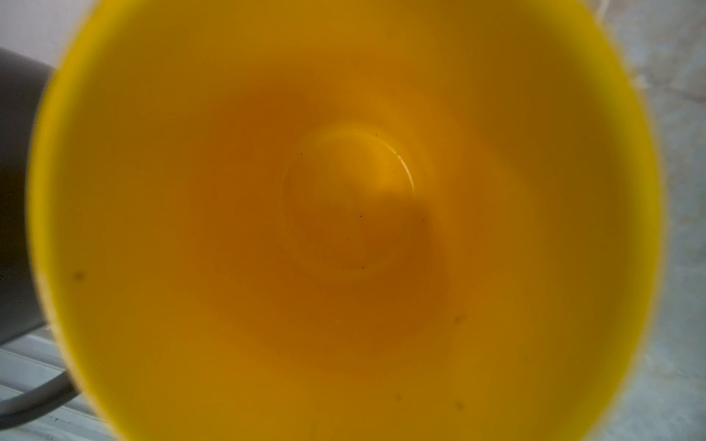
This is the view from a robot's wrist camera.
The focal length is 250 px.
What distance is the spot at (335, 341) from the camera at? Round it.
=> 8 cm
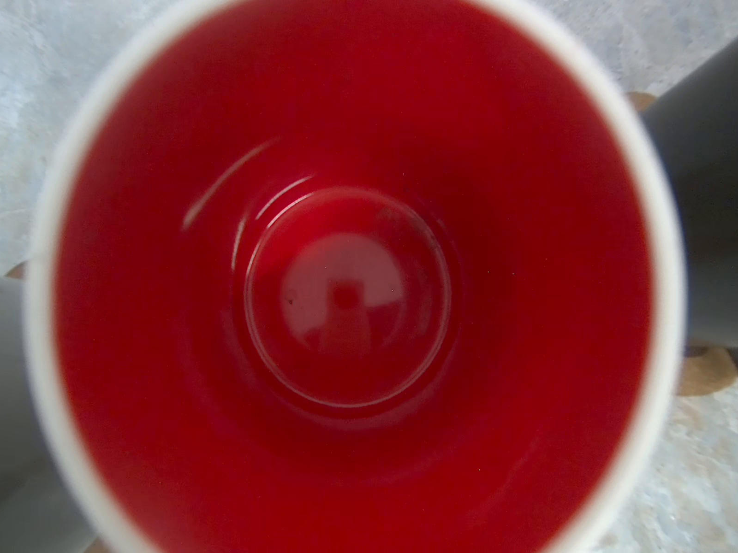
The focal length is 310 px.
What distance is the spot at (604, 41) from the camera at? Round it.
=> 15 cm
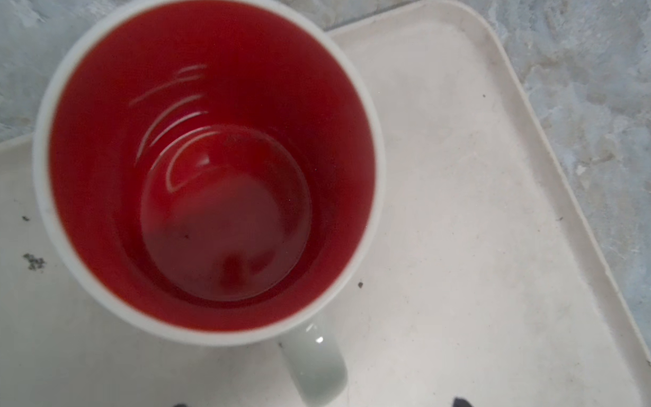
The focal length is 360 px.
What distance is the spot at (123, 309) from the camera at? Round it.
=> 8 cm
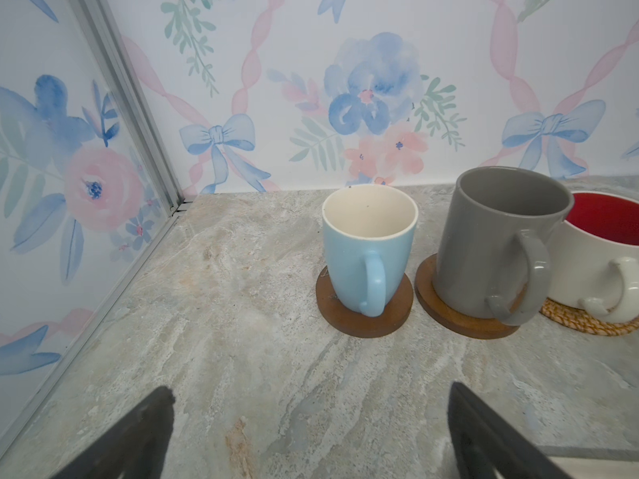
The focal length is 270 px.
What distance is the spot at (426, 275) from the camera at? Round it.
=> 32 cm
